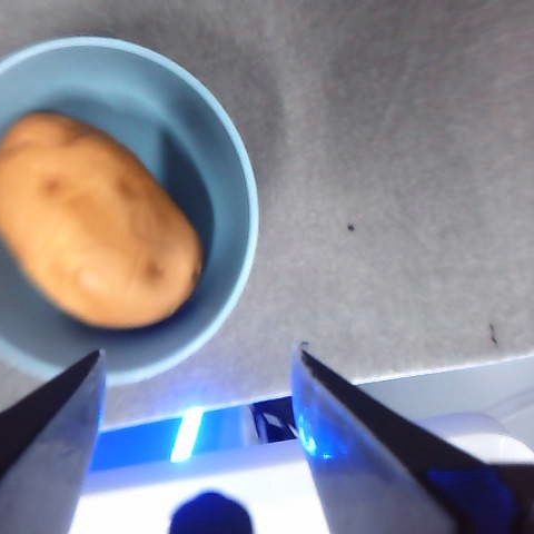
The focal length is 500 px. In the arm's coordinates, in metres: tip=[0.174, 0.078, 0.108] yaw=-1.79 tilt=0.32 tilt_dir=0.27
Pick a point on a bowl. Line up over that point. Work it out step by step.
Bowl: pixel (181, 150)
Where the gripper would land: (223, 324)
Error right in the image ≈ -0.024 m
Error up in the image ≈ 0.068 m
Image right, in the arm's axes = (cos(yaw), sin(yaw)) = (cos(-1.79), sin(-1.79)) = (-0.217, -0.976)
Image up, in the arm's axes = (-sin(yaw), cos(yaw)) = (0.976, -0.217)
Move = error right × image right + error up × image up = -0.024 × (-0.217, -0.976) + 0.068 × (0.976, -0.217) = (0.072, 0.009) m
New position = tip + move = (0.174, 0.078) + (0.072, 0.009) = (0.246, 0.087) m
Length of the move = √(0.072² + 0.009²) = 0.073 m
Lined up before the move (within 0.02 m)? 0.073 ≥ 0.02, so no
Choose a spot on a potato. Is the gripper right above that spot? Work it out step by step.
Potato: pixel (94, 236)
Where the gripper would land: (223, 324)
Error right in the image ≈ -0.046 m
Error up in the image ≈ 0.032 m
Image right, in the arm's axes = (cos(yaw), sin(yaw)) = (cos(-1.79), sin(-1.79)) = (-0.217, -0.976)
Image up, in the arm's axes = (-sin(yaw), cos(yaw)) = (0.976, -0.217)
Move = error right × image right + error up × image up = -0.046 × (-0.217, -0.976) + 0.032 × (0.976, -0.217) = (0.041, 0.038) m
New position = tip + move = (0.174, 0.078) + (0.041, 0.038) = (0.215, 0.116) m
Length of the move = √(0.041² + 0.038²) = 0.056 m
Lined up (within 0.02 m)? 0.056 ≥ 0.02, so no
